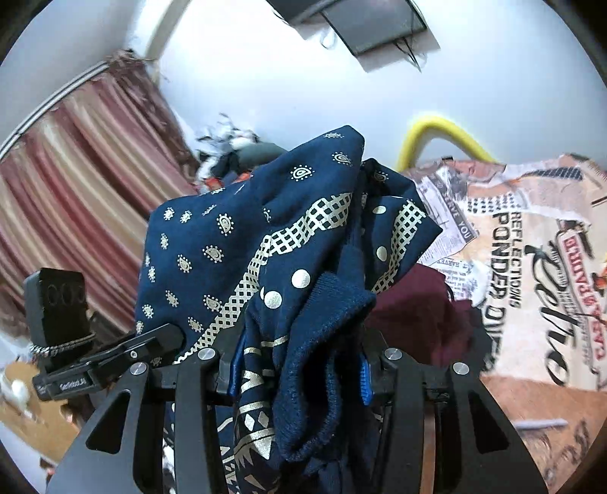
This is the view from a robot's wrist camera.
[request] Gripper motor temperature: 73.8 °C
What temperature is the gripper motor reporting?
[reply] The gripper motor is reporting 73.8 °C.
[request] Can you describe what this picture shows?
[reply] A black gripper holds a bunched-up navy patterned cloth above a bed-like surface with a printed cover, in a room with pale walls and a striped curtain.
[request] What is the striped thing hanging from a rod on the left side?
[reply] It is a curtain with reddish and beige stripes.
[request] Range to point x=431, y=343 in cm?
[reply] 19.2 centimetres.
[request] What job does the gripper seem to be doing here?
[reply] Picking up clothes or fabric
[request] Depth estimate for point x=244, y=149, please. Report lengths in cm.
[reply] 136.3 centimetres.
[request] Depth reading at the maroon cloth located at x=414, y=315 in cm?
[reply] 22.4 centimetres.
